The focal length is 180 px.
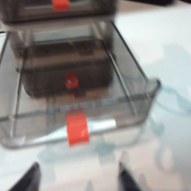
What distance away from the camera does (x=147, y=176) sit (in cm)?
18.1

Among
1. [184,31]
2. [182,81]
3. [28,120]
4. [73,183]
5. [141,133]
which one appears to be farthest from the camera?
[184,31]

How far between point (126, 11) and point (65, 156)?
0.455 m

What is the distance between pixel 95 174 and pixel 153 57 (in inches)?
9.57

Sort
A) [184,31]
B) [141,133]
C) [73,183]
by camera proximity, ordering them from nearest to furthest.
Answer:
1. [73,183]
2. [141,133]
3. [184,31]

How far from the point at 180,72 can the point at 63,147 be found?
224 mm

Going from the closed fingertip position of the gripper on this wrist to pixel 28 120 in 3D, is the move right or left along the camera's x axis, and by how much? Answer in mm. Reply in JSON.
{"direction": "left", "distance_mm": 42}

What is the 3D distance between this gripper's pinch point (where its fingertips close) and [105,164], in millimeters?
104

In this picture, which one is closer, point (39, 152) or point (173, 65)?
point (39, 152)

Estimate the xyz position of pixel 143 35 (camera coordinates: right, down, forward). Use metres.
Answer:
(0.108, -0.133, 0.403)

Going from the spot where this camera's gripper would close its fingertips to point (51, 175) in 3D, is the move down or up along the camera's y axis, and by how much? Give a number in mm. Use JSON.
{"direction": "down", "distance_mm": 43}

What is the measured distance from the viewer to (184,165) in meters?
0.189

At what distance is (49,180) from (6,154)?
6.1 centimetres

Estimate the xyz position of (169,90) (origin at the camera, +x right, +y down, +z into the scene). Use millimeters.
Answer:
(112, -8, 272)

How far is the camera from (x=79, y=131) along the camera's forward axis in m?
0.126

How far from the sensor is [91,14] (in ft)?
0.680

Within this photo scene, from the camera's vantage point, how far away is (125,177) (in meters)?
0.084

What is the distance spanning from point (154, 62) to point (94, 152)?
8.13 inches

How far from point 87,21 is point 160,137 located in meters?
0.162

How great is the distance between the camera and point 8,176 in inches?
7.29

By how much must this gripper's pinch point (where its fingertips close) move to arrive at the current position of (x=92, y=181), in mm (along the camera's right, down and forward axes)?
(6, 47, 85)

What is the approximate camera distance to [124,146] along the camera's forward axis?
20.6 cm

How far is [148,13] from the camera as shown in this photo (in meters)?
0.498

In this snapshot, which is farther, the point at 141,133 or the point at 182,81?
the point at 182,81

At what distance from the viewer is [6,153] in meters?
0.205

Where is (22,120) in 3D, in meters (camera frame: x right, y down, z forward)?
(-0.054, 0.018, 0.135)
